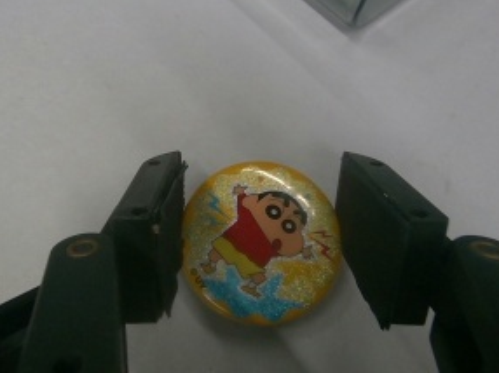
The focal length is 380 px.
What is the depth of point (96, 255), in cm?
6.4
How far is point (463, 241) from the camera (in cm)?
6.6
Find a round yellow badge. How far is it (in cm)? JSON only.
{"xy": [260, 227], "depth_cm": 8.7}
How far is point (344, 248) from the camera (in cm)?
9.1
